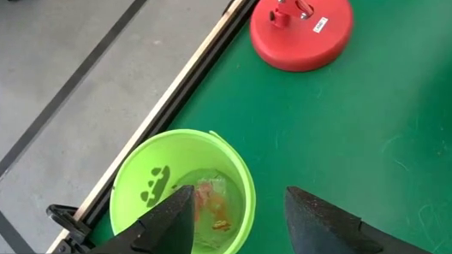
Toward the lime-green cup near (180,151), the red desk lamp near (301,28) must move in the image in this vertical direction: down.
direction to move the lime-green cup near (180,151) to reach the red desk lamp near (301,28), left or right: right
